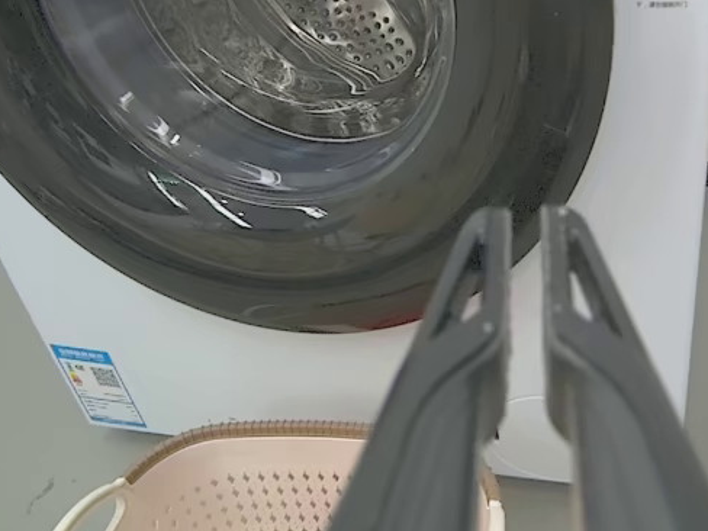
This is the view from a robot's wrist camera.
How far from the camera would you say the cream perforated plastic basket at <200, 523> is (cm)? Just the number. 67.6
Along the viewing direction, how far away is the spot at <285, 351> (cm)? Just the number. 68.1
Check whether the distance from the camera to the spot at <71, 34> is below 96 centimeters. Yes
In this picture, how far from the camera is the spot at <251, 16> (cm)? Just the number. 55.7
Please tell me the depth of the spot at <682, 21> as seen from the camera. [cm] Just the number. 37.7
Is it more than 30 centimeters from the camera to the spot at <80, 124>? Yes
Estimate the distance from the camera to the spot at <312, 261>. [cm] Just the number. 55.9
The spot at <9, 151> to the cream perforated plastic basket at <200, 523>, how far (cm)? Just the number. 34.2
